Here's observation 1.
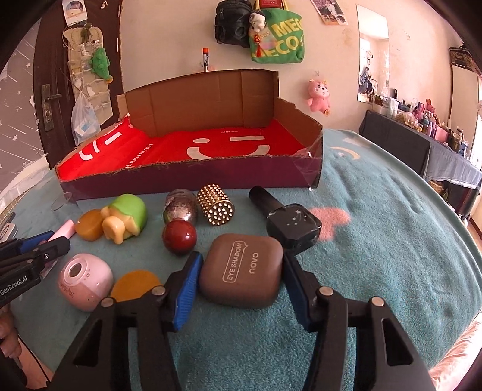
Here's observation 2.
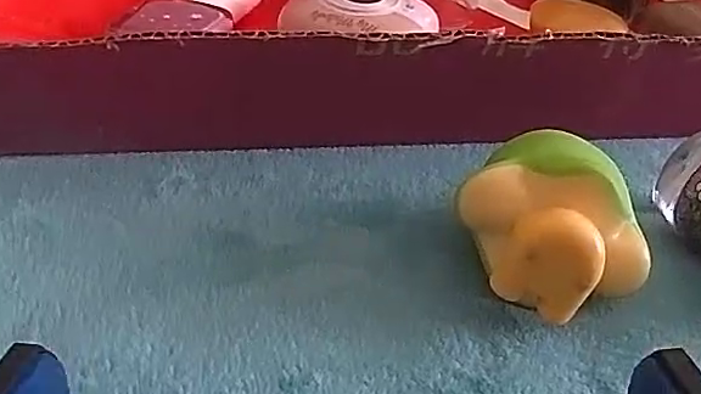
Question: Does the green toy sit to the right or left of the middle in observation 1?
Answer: Left

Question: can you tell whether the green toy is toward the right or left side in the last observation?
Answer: Right

